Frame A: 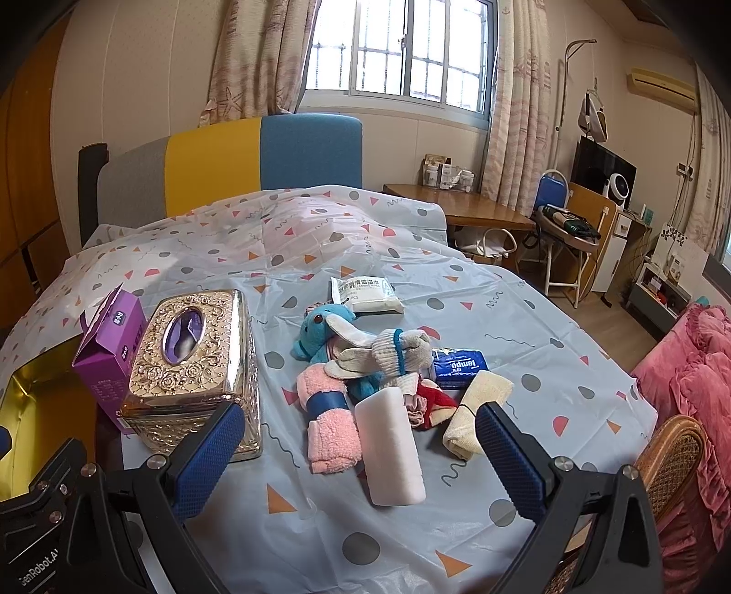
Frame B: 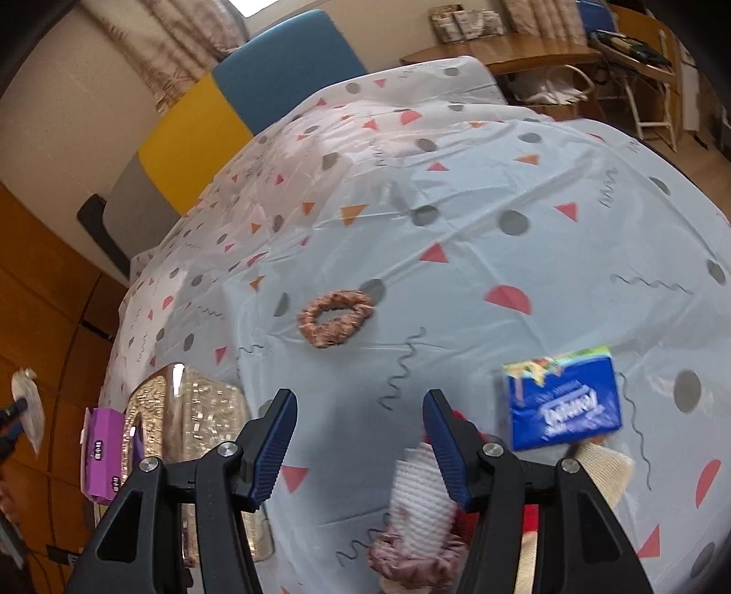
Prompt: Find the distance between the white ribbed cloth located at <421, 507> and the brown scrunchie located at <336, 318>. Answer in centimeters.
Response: 18.0 cm

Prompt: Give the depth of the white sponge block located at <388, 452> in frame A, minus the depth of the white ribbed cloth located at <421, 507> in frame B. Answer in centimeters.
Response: 8.5 cm

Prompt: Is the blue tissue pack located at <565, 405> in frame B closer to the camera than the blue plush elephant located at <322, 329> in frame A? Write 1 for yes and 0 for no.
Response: 1

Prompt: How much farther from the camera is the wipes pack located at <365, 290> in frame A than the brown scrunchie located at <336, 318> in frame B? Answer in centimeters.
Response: 18.4 cm

